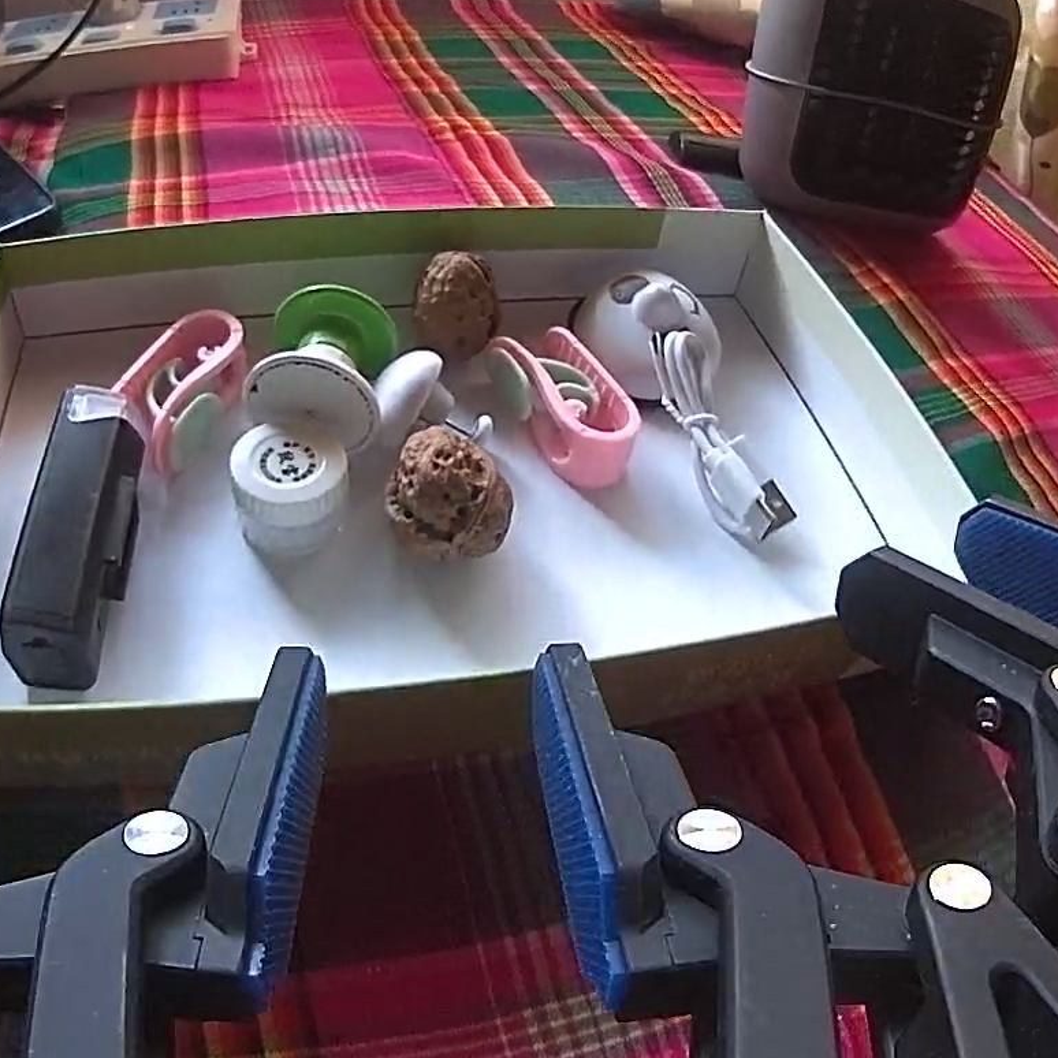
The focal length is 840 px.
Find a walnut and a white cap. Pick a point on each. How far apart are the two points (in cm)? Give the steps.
Walnut: at (446, 492), depth: about 17.6 cm
White cap: at (289, 485), depth: about 18.3 cm
Offset in the image plane: about 3.4 cm
Depth offset = 18.3 - 17.6 = 0.7 cm
Distance = sqrt(offset in the image plane^2 + depth offset^2) = sqrt(3.4^2 + 0.7^2) = 3.5 cm
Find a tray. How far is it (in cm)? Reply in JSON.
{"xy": [867, 403], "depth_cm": 21.2}
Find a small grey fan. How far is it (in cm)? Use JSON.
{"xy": [880, 75], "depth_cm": 27.2}
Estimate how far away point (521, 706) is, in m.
0.146
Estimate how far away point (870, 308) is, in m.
0.288
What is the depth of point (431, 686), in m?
0.135
